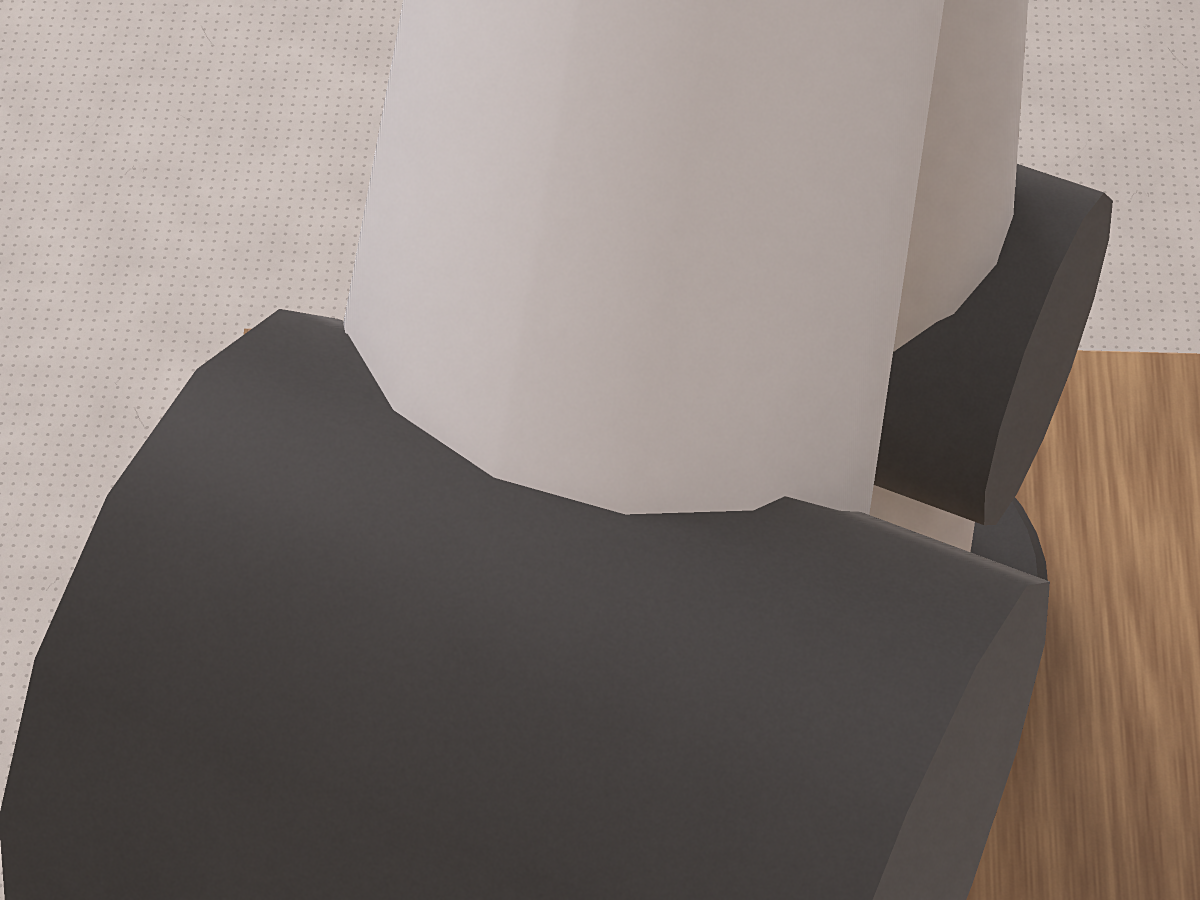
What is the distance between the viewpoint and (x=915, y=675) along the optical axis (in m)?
0.375

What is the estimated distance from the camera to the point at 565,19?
1.340 ft

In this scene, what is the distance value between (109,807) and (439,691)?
0.160 feet

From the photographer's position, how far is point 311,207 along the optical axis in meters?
2.232

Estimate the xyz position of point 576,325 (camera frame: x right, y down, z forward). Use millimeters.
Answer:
(-3, -17, 399)

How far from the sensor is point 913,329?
834 millimetres

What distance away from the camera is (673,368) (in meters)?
0.398

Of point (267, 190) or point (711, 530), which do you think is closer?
point (711, 530)

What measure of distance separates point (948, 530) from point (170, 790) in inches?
22.85

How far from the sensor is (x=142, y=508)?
392mm

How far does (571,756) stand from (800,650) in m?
0.032

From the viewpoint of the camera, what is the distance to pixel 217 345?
2.154 meters

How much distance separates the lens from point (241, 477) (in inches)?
15.54

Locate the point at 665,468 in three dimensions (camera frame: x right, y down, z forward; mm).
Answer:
(9, 2, 396)

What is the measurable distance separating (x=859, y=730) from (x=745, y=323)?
63mm

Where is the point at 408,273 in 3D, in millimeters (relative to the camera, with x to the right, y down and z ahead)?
(-27, -25, 412)

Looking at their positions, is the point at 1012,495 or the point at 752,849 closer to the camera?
the point at 752,849

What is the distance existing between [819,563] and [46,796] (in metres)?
0.107

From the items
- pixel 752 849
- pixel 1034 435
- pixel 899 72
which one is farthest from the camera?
pixel 1034 435

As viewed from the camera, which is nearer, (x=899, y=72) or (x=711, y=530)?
(x=711, y=530)

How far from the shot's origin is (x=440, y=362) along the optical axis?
0.404 metres

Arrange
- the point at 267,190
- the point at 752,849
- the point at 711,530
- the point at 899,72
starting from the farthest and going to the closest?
the point at 267,190 > the point at 899,72 > the point at 711,530 > the point at 752,849

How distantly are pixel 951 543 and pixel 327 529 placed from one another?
0.581 meters
